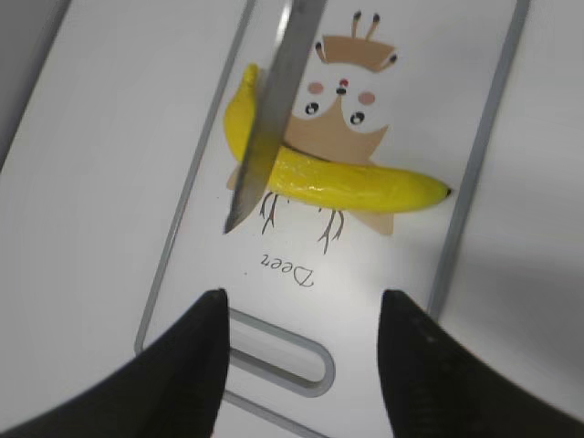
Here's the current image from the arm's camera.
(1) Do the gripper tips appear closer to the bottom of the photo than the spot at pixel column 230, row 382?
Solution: No.
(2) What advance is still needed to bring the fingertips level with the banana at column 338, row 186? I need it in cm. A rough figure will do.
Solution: 20cm ahead.
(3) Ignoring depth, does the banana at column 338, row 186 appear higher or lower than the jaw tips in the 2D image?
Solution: The banana at column 338, row 186 is higher in the 2D image.
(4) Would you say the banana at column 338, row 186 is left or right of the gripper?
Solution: Should be right.
